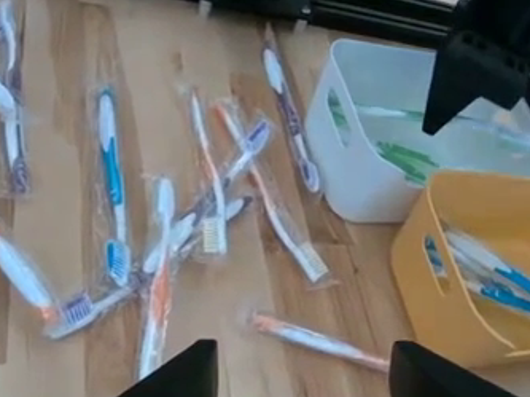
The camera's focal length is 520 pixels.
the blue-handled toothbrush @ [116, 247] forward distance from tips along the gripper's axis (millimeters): 230
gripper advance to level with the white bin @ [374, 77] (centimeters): 41.4
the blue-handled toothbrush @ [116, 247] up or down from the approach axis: down
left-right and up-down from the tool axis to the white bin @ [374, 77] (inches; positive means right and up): (+3.9, +2.3)
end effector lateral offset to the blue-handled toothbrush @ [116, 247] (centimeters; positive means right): -10.3
